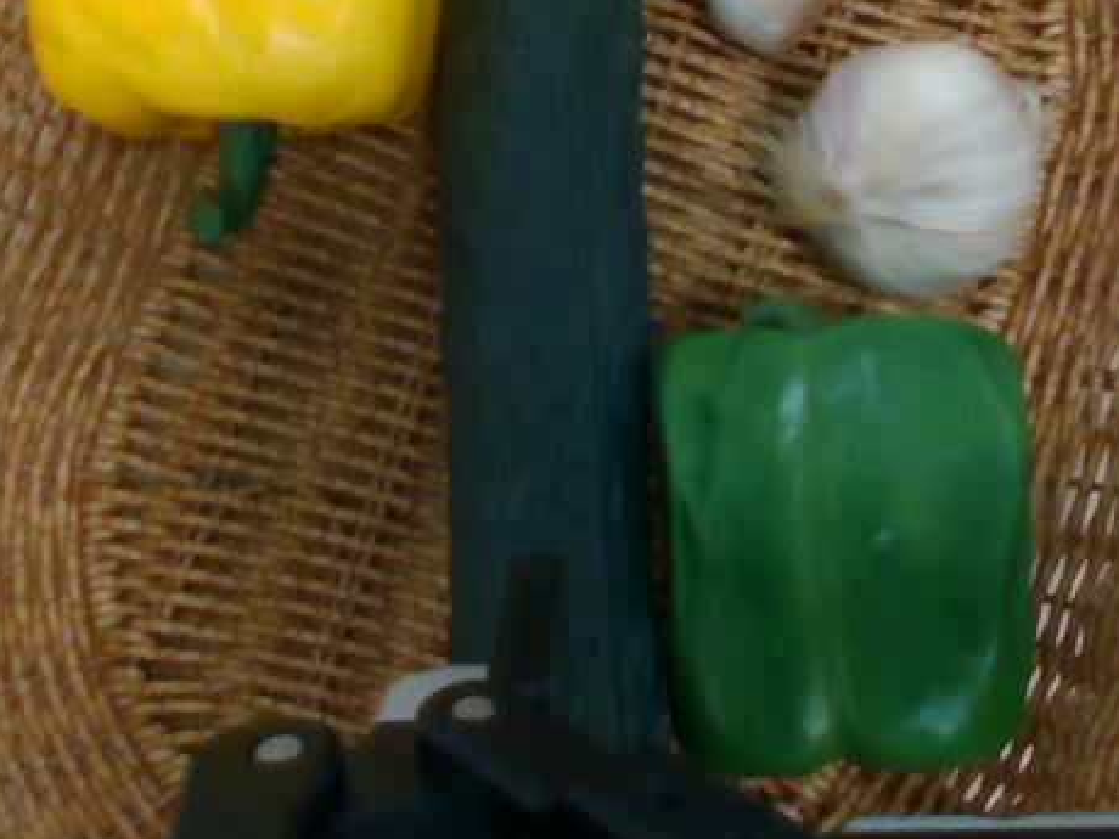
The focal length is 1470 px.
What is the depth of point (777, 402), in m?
0.238
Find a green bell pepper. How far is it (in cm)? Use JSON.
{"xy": [850, 458], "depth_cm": 23.5}
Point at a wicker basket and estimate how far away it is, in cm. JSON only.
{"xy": [156, 485], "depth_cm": 30.7}
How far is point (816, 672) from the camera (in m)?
0.234
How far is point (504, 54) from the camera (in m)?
0.276
